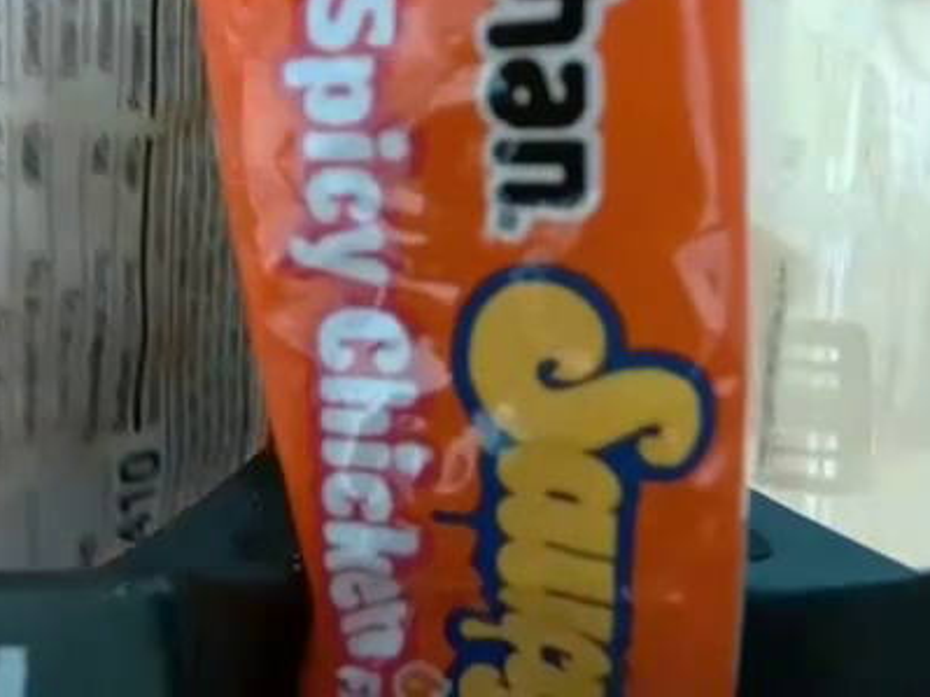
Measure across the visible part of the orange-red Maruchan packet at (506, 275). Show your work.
True size ≈ 3.6 cm
Endpoints: (245, 281), (744, 271)
Size in the image = sqrt((744 - 245)^2 + (281 - 271)^2) = 499 px
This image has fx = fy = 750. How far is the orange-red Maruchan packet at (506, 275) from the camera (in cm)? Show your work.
Distance from the camera = focal length * true size / size in the image = 750 * 3.6 / 499 = 5.4 cm
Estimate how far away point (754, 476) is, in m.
0.154
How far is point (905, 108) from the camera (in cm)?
14.6
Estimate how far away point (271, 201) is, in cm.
5.6
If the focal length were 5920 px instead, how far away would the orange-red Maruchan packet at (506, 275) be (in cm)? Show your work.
Distance from the camera = focal length * true size / size in the image = 5920 * 3.6 / 499 = 42.7 cm
